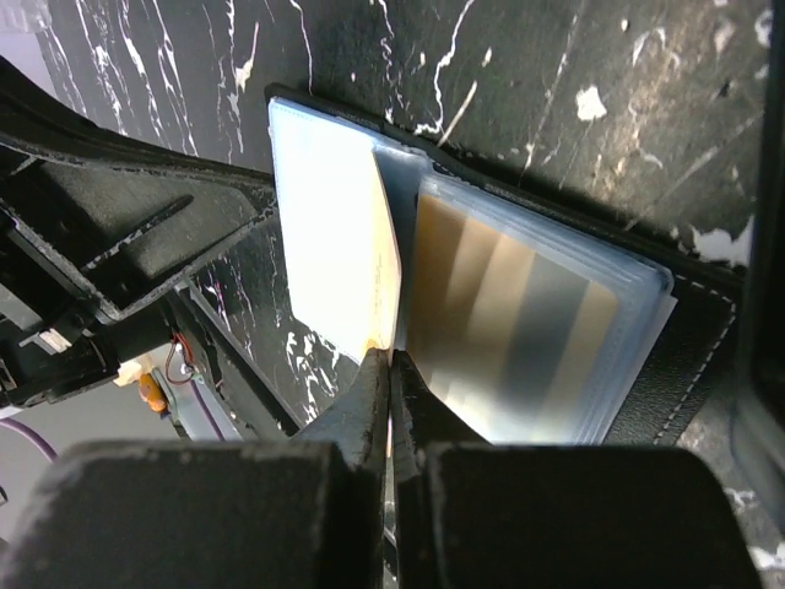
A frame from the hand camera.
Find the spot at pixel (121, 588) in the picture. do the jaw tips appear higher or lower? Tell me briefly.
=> The jaw tips are higher in the picture.
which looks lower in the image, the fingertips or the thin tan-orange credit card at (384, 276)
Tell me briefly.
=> In the image, the fingertips appear lower than the thin tan-orange credit card at (384, 276).
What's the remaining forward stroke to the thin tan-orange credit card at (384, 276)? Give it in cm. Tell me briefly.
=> Approx. 1.4 cm.
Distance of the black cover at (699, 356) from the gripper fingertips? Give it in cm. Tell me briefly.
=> It measures 8.3 cm.
